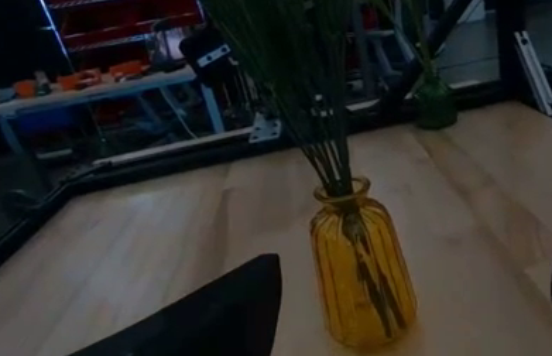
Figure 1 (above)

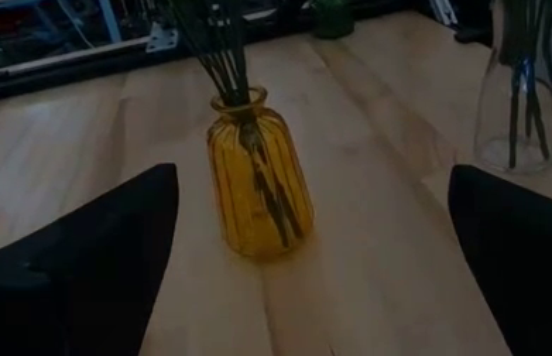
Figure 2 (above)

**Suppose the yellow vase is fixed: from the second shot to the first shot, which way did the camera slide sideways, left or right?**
Left

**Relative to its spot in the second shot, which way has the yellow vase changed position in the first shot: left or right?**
Right

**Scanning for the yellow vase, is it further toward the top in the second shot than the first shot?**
Yes

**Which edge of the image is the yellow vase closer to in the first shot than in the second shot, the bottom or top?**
Bottom

